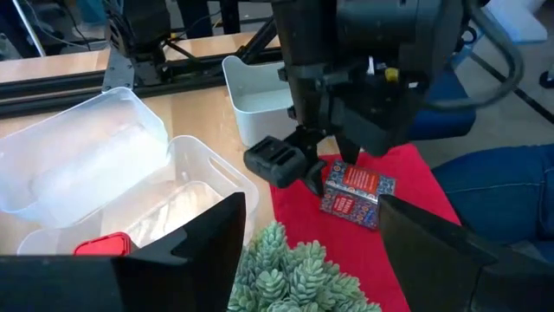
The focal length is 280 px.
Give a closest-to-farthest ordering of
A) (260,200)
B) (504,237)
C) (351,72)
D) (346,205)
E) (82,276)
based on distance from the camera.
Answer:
(82,276), (351,72), (346,205), (260,200), (504,237)

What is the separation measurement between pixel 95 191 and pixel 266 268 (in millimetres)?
297

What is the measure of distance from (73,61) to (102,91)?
15.1 cm

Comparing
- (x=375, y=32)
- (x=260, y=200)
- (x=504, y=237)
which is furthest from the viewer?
(x=504, y=237)

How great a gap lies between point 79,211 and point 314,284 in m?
0.325

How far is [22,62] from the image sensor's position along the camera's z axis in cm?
53.2

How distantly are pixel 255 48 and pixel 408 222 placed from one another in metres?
0.445

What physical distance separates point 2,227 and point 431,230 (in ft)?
1.532

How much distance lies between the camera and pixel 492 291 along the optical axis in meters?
0.054

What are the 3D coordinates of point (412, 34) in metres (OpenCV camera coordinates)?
(0.078, -0.073, 0.163)

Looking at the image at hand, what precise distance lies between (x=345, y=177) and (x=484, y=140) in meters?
1.448

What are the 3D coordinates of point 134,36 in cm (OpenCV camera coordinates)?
(-20.9, -17.6, 40.1)

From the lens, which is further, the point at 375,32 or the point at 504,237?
the point at 504,237

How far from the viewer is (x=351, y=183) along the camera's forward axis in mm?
315

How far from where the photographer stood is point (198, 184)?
383 millimetres

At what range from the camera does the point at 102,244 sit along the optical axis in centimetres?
24.1

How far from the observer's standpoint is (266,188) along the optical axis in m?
0.381

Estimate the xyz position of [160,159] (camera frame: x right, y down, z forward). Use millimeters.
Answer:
(-174, 2, 408)

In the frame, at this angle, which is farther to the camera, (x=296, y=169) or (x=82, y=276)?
(x=296, y=169)

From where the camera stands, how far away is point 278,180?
228 millimetres

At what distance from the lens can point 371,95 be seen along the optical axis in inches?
8.71

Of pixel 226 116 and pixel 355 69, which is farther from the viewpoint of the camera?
pixel 226 116

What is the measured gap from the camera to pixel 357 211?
32.7cm
